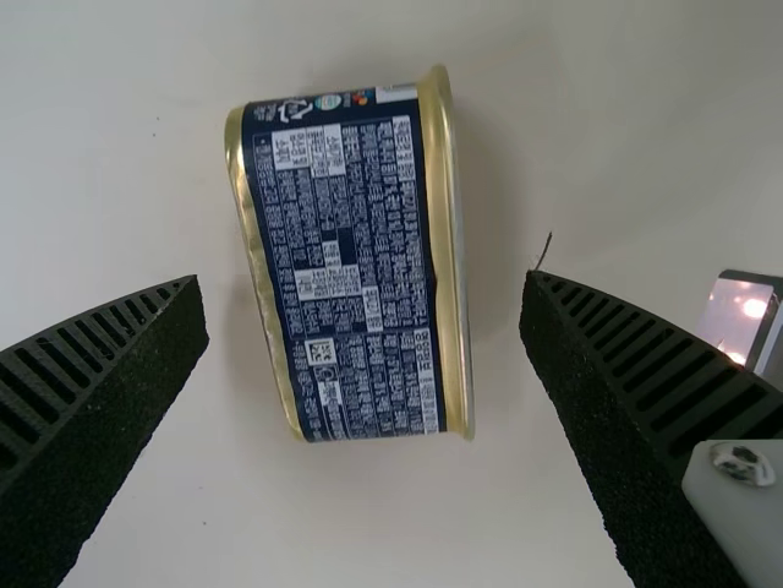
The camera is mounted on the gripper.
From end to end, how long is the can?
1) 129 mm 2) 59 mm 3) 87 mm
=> 3
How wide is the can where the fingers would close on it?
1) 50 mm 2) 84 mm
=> 1
